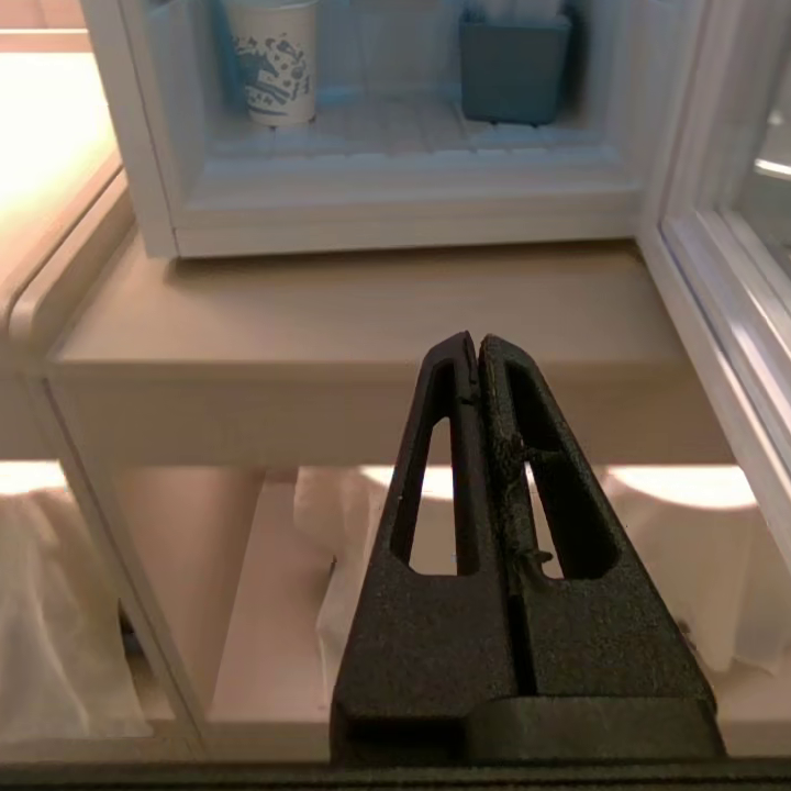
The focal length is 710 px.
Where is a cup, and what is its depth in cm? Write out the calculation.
Position in the image: (286, 58)
Opposite edges: (237, 63), (315, 63)
Size in the image = 315 - 237 = 78 px
Actual size ≈ 5.9 cm
Distance = focal length × actual size / size in the image = 710 × 5.9 / 78 = 53.7 cm
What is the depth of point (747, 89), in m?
0.380
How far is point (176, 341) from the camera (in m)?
0.440
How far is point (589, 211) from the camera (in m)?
0.499
